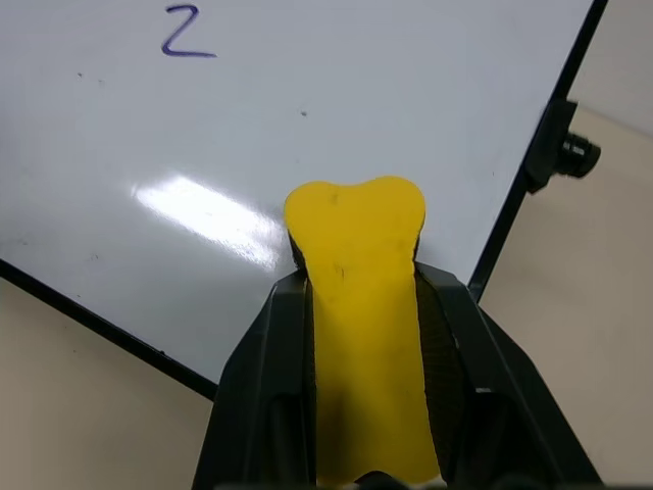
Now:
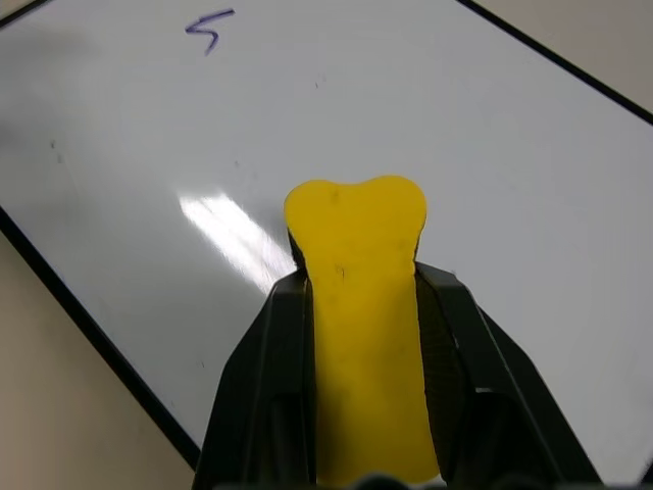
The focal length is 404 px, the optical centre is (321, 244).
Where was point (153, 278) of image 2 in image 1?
[44, 204]
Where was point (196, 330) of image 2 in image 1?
[98, 237]
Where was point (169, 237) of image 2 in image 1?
[49, 163]
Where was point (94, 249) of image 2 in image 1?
out of view
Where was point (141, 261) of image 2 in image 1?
[27, 193]
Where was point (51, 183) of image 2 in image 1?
out of view
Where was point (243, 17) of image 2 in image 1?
out of view
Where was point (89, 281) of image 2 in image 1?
out of view
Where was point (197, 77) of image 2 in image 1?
out of view
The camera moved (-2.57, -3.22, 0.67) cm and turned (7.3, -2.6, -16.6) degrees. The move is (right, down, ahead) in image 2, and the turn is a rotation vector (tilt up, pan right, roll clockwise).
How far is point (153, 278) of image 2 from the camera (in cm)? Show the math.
Same point in image 1: (44, 204)
Lens distortion: small
With the camera's turn undone = (44, 204) rotated by (-7.3, 2.6, 16.6) degrees = (89, 184)
Shift in y = 184 - 278 = -94 px
Pixels from centre = 184 - 244 = -60 px
Depth = (focal length * move down - pixels from centre * move ahead) / shift = (404 * (-3.22) - (-60) * 0.67) / (-94) = (-1300.88 - (-40.2)) / (-94) = -1260.68 / (-94) = 13.4 cm
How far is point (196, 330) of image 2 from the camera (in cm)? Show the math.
Same point in image 1: (98, 237)
Lens distortion: small
With the camera's turn undone = (98, 237) rotated by (-7.3, 2.6, 16.6) degrees = (126, 228)
Shift in y = 228 - 330 = -102 px
Pixels from centre = 228 - 244 = -16 px
Depth = (focal length * move down - pixels from centre * move ahead) / shift = (404 * (-3.22) - (-16) * 0.67) / (-102) = (-1300.88 - (-10.72)) / (-102) = -1290.16 / (-102) = 12.6 cm
